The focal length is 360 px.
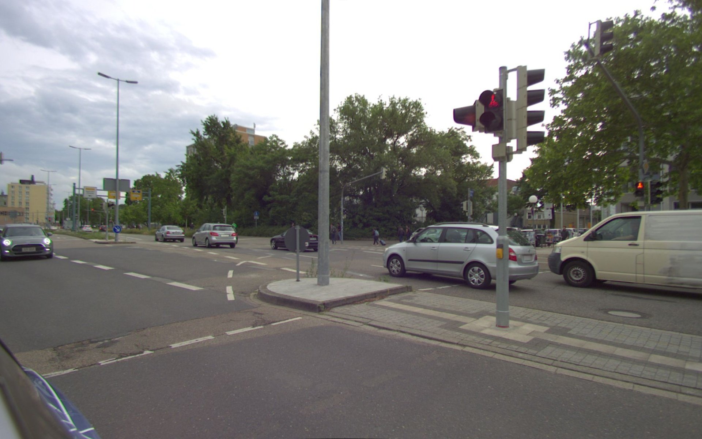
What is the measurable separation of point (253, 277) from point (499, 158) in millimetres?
7592

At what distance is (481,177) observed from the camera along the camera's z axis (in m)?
57.5

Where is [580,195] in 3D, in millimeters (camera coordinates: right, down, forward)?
(11603, -1087, 18015)

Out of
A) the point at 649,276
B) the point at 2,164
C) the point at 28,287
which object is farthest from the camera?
the point at 2,164

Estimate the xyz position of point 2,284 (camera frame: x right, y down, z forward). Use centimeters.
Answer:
(-871, 163, 927)

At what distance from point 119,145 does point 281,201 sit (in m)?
18.4

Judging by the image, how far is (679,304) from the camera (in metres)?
7.64

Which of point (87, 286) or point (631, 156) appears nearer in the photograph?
point (87, 286)

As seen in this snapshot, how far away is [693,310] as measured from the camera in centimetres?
686

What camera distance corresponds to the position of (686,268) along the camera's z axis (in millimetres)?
7745

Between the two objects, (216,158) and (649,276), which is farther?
(216,158)

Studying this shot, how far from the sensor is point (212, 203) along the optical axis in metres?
71.9

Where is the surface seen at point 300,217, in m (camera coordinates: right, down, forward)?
(-4.97, -0.12, 40.28)

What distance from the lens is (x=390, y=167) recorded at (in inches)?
1527

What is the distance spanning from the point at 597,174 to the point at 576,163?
1.69 metres

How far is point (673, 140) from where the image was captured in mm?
14300

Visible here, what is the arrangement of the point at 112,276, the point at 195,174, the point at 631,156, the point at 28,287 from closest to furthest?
the point at 28,287
the point at 112,276
the point at 631,156
the point at 195,174

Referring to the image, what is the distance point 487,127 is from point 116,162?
30.1m

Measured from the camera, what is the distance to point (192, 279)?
33.3 ft

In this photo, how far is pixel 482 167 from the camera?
203 feet

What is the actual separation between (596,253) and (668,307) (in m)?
2.03

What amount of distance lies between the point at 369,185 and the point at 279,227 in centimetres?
1234

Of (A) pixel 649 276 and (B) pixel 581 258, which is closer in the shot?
(A) pixel 649 276
